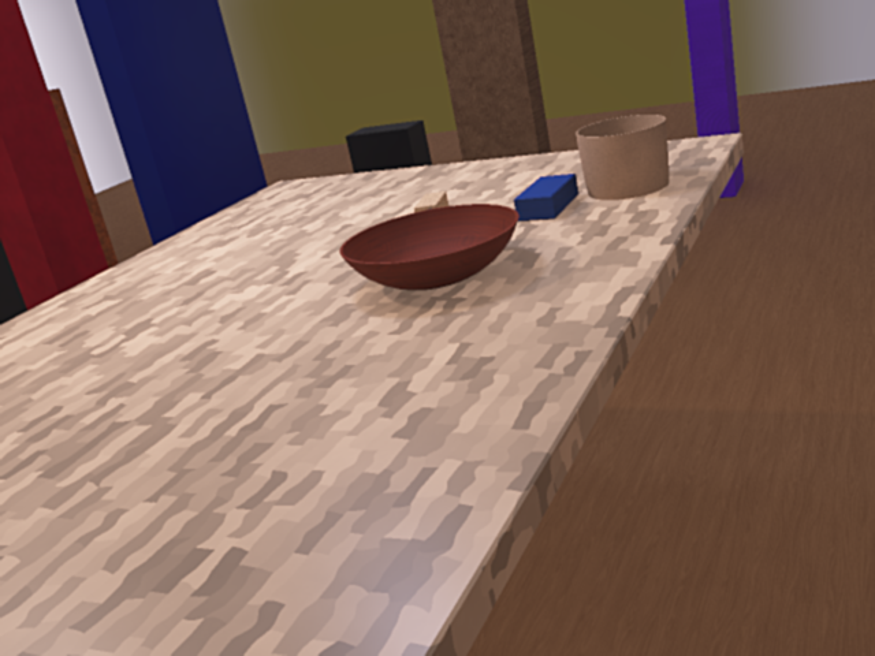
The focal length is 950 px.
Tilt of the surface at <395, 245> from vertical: 44 deg
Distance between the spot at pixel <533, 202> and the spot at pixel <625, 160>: 112 mm
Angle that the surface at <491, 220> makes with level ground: 56 deg
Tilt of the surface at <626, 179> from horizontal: 86 deg
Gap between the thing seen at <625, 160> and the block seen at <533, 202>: 8 mm
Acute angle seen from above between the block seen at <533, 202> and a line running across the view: 65 deg
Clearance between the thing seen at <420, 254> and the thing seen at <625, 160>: 160 mm
